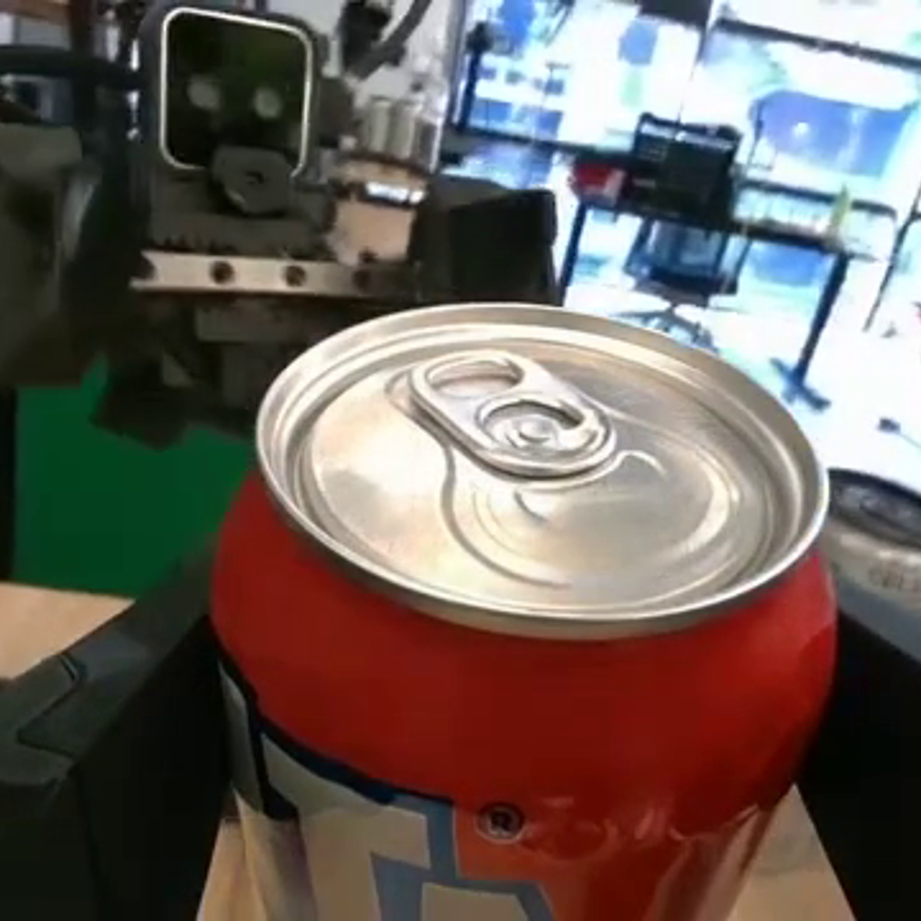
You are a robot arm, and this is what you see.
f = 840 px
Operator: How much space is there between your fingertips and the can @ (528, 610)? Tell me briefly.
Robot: Close to 4.6 cm.
